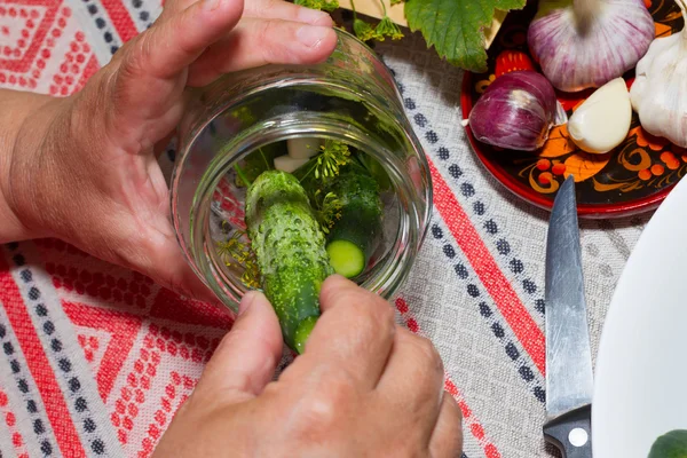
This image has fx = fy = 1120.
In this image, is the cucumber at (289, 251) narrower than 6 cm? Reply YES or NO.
YES
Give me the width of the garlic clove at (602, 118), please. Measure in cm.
2.6 cm
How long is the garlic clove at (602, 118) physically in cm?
3.9 cm
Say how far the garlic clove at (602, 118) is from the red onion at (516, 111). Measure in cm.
4.2 cm
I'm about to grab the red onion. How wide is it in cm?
3.9 cm
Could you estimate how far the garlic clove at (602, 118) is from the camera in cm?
53.3 cm
